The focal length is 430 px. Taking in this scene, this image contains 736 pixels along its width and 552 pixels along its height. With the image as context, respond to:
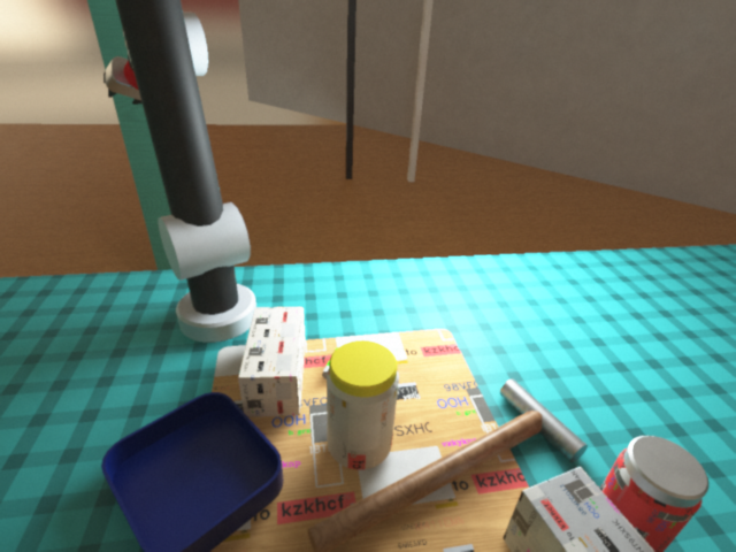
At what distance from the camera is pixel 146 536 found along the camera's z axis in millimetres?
399

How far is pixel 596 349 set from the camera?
65.0 cm

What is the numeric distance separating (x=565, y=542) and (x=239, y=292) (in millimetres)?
522

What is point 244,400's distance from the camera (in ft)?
1.65

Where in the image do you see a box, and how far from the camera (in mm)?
(273, 362), 505 mm

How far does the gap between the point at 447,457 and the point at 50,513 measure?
1.294 ft

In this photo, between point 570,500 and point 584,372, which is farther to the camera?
point 584,372

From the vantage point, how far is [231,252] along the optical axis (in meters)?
0.58

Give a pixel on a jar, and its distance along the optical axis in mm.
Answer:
[361, 404], 406 mm

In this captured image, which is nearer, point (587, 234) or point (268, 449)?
point (268, 449)

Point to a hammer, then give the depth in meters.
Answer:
(449, 469), 0.446 meters

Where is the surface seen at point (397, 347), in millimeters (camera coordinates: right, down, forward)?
(43, 105, 634)

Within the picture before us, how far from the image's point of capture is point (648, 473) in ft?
1.14

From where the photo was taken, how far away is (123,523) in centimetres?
41.1

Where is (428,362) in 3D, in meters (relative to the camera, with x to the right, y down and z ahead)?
(0.085, 0.122, 0.610)

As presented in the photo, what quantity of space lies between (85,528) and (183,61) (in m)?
0.49

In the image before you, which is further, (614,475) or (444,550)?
(444,550)

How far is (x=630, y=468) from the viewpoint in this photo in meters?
0.36

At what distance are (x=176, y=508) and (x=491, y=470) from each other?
326 millimetres

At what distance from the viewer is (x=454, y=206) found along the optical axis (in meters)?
2.87
